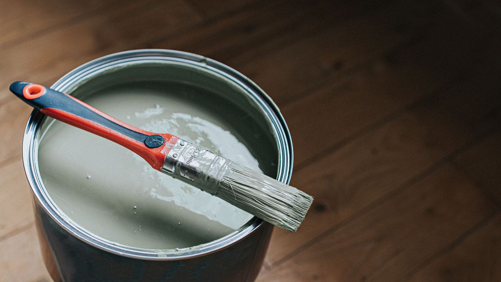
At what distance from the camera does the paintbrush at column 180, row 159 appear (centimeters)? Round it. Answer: 54 centimeters.
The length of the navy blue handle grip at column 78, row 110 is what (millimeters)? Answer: 113 millimeters.
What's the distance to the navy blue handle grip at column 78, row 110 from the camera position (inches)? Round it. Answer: 22 inches.
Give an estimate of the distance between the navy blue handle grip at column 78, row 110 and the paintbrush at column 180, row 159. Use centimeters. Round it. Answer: 8 centimeters.
